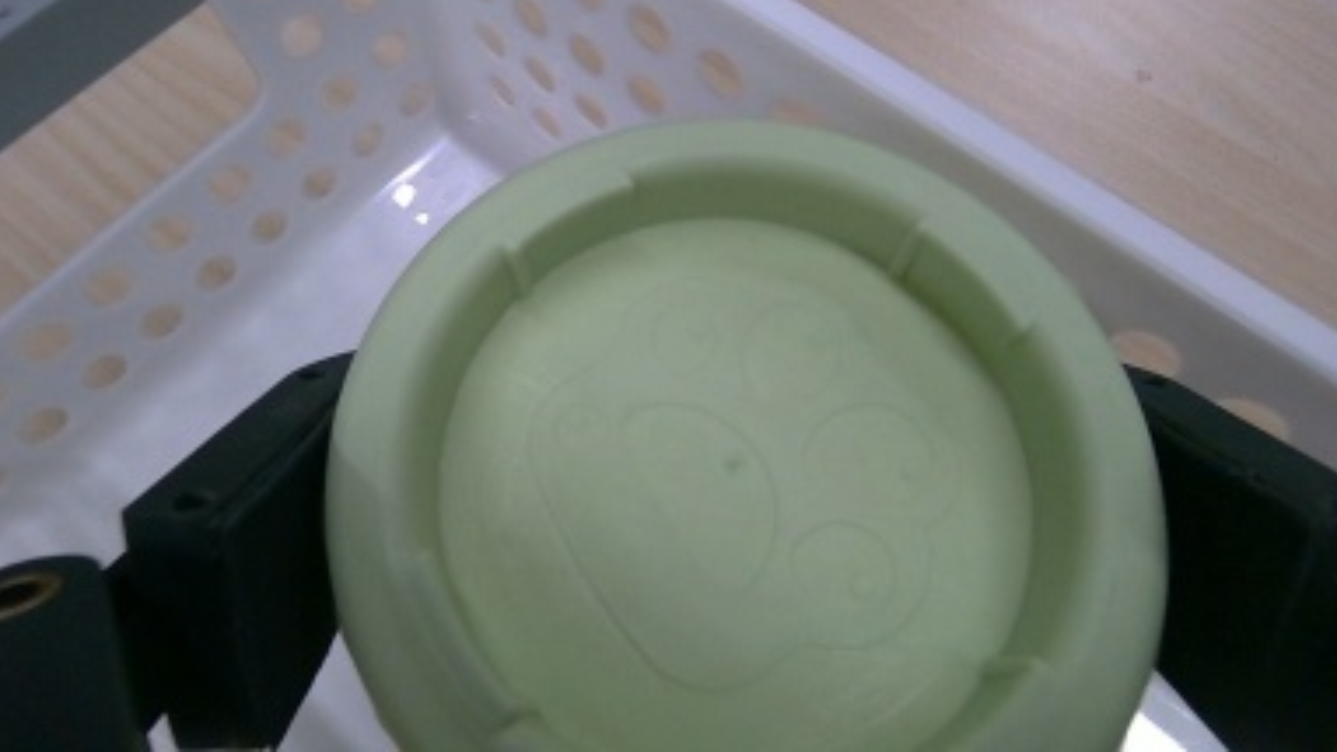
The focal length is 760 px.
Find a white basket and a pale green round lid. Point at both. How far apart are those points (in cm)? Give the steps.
White basket: pixel (460, 40), depth: about 16.2 cm
Pale green round lid: pixel (743, 491), depth: about 7.6 cm
Gap in the image plane: about 9.2 cm
Depth gap = 16.2 - 7.6 = 8.6 cm
Total distance = sqrt(gap in the image plane^2 + depth gap^2) = sqrt(9.2^2 + 8.6^2) = 12.6 cm
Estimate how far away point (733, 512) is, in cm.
7.5
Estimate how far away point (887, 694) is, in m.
0.067
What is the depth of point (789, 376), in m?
0.080
